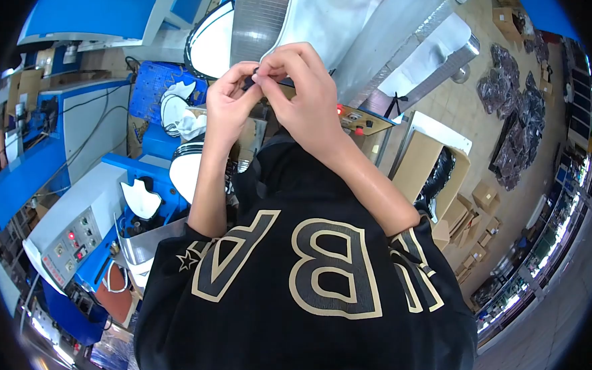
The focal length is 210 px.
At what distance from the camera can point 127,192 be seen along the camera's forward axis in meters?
0.665

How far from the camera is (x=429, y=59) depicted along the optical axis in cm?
29.9

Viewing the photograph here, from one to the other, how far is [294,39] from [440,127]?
106.2 centimetres

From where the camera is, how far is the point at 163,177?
0.957m

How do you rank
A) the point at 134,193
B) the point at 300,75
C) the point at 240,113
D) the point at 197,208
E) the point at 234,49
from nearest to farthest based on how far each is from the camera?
the point at 300,75 < the point at 240,113 < the point at 197,208 < the point at 234,49 < the point at 134,193

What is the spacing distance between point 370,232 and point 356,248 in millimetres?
43

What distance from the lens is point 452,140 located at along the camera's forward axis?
93.5cm

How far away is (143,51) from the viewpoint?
0.961 meters

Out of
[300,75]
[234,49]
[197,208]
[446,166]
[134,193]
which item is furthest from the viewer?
[446,166]

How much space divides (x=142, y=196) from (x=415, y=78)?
1016 millimetres

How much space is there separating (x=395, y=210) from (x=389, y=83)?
0.304 m

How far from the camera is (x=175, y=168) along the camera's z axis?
0.562m

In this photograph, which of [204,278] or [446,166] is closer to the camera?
[204,278]

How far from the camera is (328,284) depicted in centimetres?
20.1

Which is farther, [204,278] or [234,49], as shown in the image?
[234,49]

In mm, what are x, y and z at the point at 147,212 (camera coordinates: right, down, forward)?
(-656, 122, 728)

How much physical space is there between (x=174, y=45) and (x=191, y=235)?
1313 millimetres

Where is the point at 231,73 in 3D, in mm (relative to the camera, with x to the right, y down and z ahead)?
(-87, -150, 237)

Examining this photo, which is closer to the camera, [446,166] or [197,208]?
[197,208]

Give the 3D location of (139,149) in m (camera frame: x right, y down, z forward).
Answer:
(-1.489, -0.330, 1.516)

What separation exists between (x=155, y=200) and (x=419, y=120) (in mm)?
1308

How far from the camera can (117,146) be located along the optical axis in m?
1.292

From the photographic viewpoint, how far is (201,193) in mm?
317
